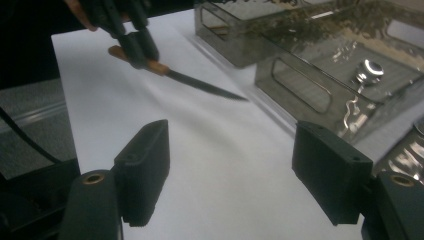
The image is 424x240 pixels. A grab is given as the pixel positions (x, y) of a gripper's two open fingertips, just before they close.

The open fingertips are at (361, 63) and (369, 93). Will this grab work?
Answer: Yes

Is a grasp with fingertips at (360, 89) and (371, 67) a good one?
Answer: Yes

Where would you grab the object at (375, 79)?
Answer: [[343, 73], [389, 79]]

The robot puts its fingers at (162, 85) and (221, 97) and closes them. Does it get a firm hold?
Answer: Yes

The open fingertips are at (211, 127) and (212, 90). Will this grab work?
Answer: No

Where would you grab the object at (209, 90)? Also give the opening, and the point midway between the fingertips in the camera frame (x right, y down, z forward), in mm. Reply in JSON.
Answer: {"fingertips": [[200, 109], [203, 77]], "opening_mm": 64, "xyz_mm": [-13, -36, 286]}

